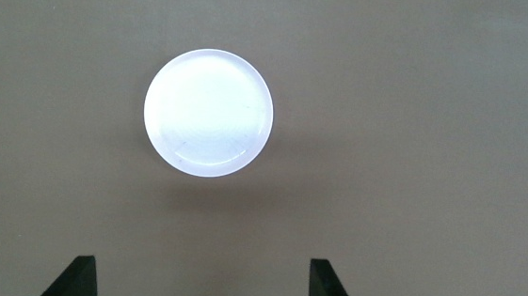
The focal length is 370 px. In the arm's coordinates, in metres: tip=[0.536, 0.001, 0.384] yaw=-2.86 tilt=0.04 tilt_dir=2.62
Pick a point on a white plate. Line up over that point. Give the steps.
White plate: pixel (207, 105)
Going straight down, the gripper lands at: (212, 137)
Error right in the image ≈ -0.007 m
Error up in the image ≈ 0.048 m
Image right, in the arm's axes = (cos(yaw), sin(yaw)) = (cos(-2.86), sin(-2.86)) = (-0.961, -0.278)
Image up, in the arm's axes = (-sin(yaw), cos(yaw)) = (0.278, -0.961)
Move = error right × image right + error up × image up = -0.007 × (-0.961, -0.278) + 0.048 × (0.278, -0.961) = (0.020, -0.044) m
New position = tip + move = (0.536, 0.001) + (0.020, -0.044) = (0.556, -0.043) m
Length of the move = √(0.020² + (-0.044)²) = 0.048 m
Already lined up (within 0.02 m)? 0.048 ≥ 0.02, so no
